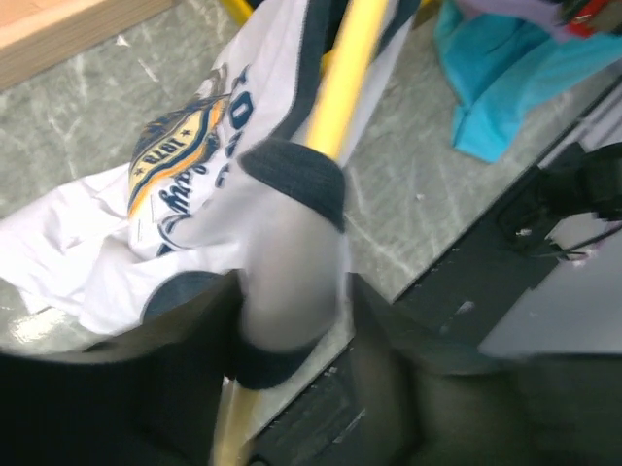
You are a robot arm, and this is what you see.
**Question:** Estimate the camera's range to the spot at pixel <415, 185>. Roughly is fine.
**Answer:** 48 centimetres

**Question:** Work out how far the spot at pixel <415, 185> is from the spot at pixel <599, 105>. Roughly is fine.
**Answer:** 37 centimetres

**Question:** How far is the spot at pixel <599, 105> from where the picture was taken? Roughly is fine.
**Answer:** 59 centimetres

